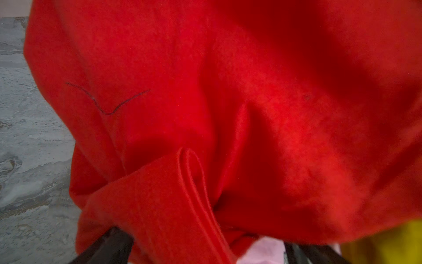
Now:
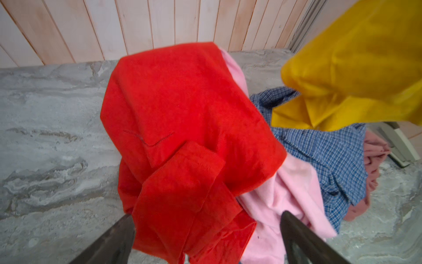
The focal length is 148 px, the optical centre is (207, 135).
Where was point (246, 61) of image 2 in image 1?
hidden
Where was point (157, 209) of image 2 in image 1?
hidden
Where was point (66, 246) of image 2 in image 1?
out of view
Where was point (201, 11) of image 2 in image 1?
out of view
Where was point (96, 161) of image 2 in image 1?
[35, 156]
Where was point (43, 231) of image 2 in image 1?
out of view
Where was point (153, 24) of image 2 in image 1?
out of view
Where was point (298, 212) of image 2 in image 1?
hidden
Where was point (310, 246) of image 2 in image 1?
on the gripper
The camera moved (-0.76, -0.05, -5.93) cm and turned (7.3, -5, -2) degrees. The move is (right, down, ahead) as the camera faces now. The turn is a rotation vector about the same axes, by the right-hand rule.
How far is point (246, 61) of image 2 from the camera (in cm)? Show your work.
In image 1: hidden, so can't triangulate
Estimated depth ≈ 54.2 cm
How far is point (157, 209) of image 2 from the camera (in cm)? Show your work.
In image 1: hidden, so can't triangulate
Estimated depth ≈ 15.5 cm
